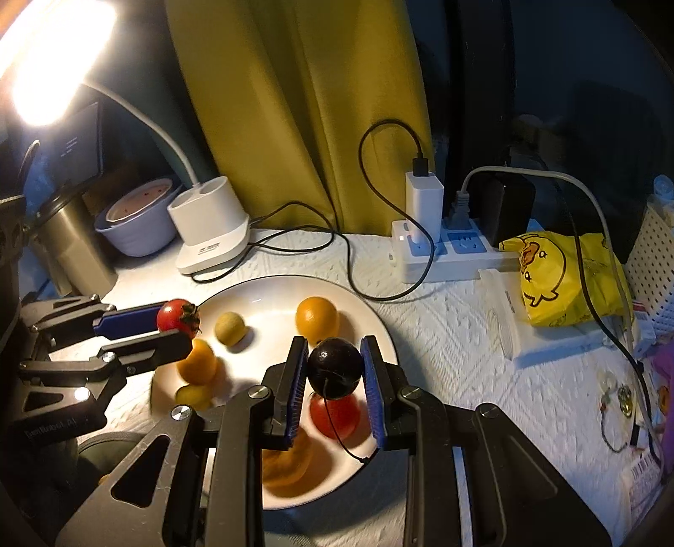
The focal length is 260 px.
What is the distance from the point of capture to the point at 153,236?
29.3cm

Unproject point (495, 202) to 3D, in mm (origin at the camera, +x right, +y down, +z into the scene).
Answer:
(144, -65, 194)

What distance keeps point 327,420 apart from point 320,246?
8.02 inches

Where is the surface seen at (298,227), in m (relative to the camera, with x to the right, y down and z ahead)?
(-0.046, -0.063, 0.332)

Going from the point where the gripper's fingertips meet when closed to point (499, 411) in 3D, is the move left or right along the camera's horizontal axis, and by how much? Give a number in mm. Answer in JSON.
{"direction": "right", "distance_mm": 52}

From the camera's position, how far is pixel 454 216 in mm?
240

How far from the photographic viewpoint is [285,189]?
0.30 meters

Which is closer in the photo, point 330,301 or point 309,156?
point 330,301

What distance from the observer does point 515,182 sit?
0.17m

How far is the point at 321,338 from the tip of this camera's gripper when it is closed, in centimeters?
4.6

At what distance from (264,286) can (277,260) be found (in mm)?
74

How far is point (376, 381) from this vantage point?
8.6 centimetres

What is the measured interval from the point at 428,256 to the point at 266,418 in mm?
194

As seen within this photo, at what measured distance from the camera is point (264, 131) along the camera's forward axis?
0.23 m

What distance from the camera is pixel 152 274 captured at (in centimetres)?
29.3

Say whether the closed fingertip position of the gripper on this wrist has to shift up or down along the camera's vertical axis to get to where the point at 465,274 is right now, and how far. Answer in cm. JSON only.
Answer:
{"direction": "up", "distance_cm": 3.7}

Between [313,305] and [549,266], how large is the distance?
0.18 m

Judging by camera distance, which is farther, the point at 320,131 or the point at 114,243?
the point at 114,243

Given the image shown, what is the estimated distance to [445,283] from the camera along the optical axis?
226mm

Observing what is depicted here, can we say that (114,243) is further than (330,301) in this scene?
Yes

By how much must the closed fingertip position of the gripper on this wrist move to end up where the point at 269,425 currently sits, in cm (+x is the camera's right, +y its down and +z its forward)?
(-2.1, 0.9, -6.1)

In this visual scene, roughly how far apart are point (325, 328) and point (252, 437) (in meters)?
0.12

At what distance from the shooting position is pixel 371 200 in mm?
272

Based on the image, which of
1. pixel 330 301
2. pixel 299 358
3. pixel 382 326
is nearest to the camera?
pixel 299 358

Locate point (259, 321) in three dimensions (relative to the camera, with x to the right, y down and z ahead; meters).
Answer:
(-0.063, 0.039, 0.211)

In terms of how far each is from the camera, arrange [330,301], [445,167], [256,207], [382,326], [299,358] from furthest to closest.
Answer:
1. [256,207]
2. [445,167]
3. [330,301]
4. [382,326]
5. [299,358]

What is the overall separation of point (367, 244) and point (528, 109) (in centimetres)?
31.4
